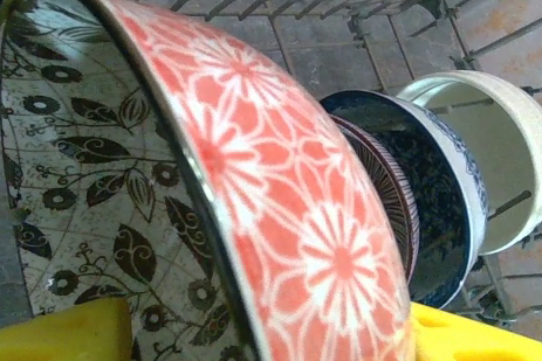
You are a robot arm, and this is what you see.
Is the cream bowl at (498, 153) at a distance of more than 40 cm from the gripper's fingertips, in a straight line? Write 1 for yes and 0 for no. Answer: 0
In the camera image, which side of the blue-and-white bowl at (445, 200) is the hand on: right or left? Answer: left
compared to the pink-patterned bowl at (281, 210), is the blue-and-white bowl at (445, 200) closer to or farther from the camera? Answer: farther
